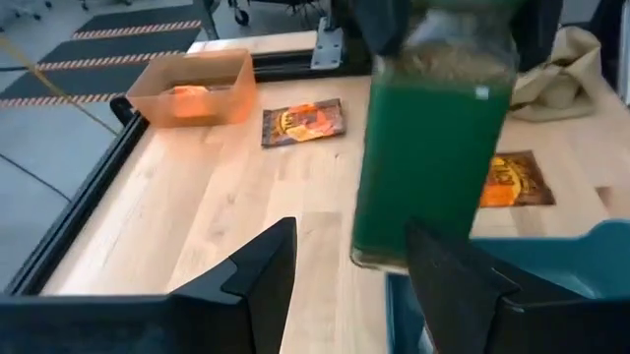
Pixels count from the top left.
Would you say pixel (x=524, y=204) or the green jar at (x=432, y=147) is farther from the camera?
Pixel (x=524, y=204)

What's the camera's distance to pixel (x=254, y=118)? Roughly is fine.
21in

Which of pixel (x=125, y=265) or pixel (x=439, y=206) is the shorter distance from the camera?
Pixel (x=439, y=206)

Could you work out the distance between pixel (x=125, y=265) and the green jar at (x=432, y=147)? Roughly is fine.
16in

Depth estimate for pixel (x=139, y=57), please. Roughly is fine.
104in

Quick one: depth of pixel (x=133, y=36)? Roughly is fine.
115in

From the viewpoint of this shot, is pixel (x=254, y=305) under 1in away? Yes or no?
No

